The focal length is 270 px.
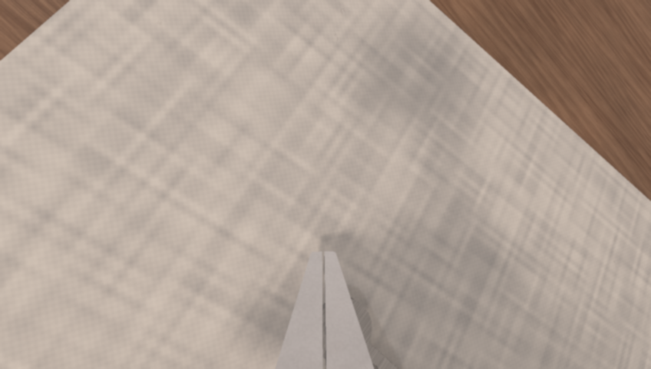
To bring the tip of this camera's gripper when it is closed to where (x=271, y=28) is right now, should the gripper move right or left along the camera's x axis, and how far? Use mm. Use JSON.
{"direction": "left", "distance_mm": 24}

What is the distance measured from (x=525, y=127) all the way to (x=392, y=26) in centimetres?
9.9

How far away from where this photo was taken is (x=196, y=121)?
0.360 ft

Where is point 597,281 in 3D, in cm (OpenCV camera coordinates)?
(16.4, 5.9, 16.3)

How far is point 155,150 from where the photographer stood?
105 millimetres

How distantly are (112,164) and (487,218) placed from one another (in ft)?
0.572

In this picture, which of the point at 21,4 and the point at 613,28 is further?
the point at 613,28

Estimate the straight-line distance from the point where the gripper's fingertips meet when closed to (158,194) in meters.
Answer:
0.068

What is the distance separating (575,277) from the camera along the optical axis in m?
0.158

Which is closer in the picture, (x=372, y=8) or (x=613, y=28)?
(x=372, y=8)

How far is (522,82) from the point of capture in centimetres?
16.8

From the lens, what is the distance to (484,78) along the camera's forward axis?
0.156 meters

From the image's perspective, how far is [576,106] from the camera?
0.180 meters

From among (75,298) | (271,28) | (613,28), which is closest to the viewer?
(75,298)

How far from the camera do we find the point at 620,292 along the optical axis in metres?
0.167

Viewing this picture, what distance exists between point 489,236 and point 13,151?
20.5 centimetres

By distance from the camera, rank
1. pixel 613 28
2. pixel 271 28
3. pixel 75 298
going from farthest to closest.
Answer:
pixel 613 28 > pixel 271 28 > pixel 75 298

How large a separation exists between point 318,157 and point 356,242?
0.139ft

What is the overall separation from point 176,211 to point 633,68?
12.66 inches

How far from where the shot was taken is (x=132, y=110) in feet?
0.341

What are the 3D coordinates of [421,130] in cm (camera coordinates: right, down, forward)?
(5.0, -2.8, 14.0)

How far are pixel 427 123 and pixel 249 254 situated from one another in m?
0.109

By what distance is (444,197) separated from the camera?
139mm

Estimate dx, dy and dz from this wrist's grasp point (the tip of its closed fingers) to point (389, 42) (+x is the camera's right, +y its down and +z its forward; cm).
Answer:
(3.4, -10.4, 3.2)

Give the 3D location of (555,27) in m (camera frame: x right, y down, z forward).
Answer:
(0.156, -0.107, 0.183)
